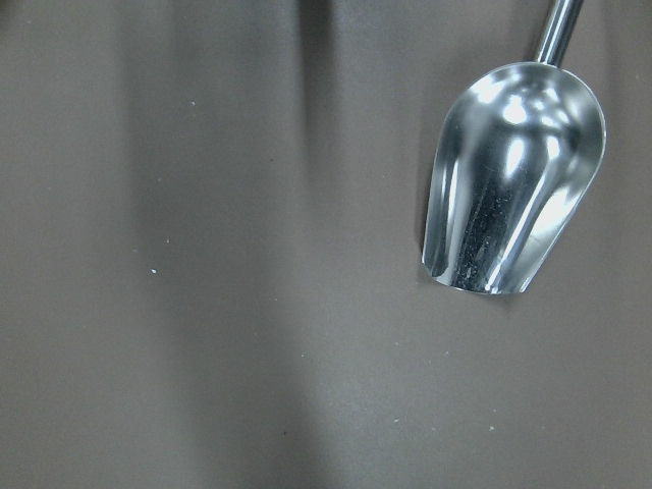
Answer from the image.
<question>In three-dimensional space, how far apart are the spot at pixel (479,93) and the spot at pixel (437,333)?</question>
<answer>roughly 6 in</answer>
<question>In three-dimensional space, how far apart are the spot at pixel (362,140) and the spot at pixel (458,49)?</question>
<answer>roughly 3 in</answer>
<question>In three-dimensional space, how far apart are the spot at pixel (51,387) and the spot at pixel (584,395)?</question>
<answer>roughly 15 in</answer>
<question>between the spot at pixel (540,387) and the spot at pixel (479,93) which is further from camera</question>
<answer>the spot at pixel (540,387)</answer>
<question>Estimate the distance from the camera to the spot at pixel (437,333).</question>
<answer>roughly 13 in</answer>
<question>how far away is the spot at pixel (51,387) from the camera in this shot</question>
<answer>roughly 13 in</answer>
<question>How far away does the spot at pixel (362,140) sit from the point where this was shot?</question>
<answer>roughly 13 in</answer>
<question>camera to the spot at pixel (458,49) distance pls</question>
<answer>roughly 12 in</answer>
